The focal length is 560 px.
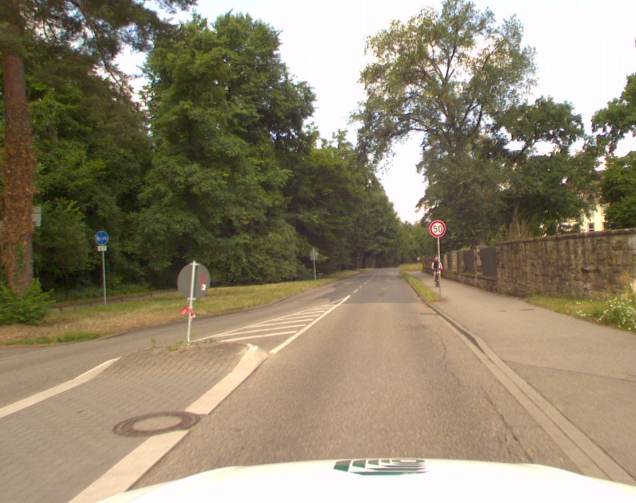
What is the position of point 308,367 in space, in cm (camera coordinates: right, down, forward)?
(-7, 153, 748)

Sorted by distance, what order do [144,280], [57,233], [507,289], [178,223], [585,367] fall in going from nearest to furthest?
[585,367], [507,289], [178,223], [57,233], [144,280]

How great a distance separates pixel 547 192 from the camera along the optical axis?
46.7 m

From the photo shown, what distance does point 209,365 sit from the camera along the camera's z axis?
801cm

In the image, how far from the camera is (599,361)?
697cm

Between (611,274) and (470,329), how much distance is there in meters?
5.96

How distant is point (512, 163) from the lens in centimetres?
5321

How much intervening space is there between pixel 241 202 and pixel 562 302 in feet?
58.3

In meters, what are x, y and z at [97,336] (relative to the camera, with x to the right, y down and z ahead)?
(-5.49, 2.13, 14.81)

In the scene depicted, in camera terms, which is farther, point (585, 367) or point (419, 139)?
point (419, 139)

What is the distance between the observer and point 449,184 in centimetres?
4412

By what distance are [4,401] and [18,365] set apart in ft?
12.1

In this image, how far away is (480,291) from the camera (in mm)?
22687

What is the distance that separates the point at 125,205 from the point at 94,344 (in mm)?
32914

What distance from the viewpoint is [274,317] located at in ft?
53.2

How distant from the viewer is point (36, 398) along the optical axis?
6892 millimetres

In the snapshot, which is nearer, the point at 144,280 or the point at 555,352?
the point at 555,352

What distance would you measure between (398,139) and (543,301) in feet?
115

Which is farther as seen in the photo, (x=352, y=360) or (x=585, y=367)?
(x=352, y=360)

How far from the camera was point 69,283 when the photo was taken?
1749 inches

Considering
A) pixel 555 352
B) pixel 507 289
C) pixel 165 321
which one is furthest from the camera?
pixel 507 289

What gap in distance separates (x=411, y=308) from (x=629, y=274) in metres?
6.36

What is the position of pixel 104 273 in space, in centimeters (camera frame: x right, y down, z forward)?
(-1430, 144, 3975)
